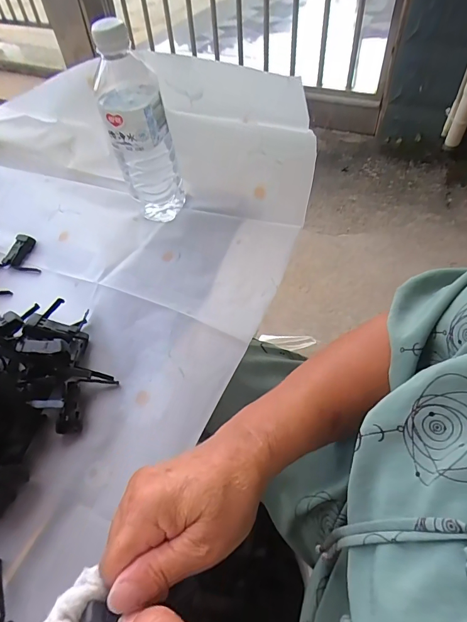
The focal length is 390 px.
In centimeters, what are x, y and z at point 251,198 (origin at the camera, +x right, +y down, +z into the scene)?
(2.2, -13.9, 47.9)

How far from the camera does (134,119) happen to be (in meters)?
0.389

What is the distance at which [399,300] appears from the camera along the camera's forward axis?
32.3cm

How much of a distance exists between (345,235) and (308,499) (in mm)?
997

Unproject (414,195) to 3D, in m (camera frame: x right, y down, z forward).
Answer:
(0.605, -0.386, 1.304)

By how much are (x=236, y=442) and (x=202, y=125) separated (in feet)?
1.158

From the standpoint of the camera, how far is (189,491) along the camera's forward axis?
0.726 ft

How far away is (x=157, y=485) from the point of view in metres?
0.224

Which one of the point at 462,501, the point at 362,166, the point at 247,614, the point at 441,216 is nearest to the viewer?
the point at 462,501

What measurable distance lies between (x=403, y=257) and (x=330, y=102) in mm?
806

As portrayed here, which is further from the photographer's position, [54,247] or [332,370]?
[54,247]

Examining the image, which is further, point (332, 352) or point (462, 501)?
point (332, 352)

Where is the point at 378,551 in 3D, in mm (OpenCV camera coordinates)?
(80, 133, 217)

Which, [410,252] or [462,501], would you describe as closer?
[462,501]

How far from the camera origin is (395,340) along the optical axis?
0.960 feet

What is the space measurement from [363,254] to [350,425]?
0.951 m

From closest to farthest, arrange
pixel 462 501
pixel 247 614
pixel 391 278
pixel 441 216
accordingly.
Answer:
1. pixel 462 501
2. pixel 247 614
3. pixel 391 278
4. pixel 441 216

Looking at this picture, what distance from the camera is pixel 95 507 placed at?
0.981ft

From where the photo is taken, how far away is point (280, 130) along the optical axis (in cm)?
39.7

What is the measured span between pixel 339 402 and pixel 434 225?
113.9cm

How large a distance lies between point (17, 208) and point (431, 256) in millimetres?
1084

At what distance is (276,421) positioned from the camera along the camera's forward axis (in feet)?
0.875

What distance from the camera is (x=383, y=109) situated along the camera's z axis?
141.9 centimetres
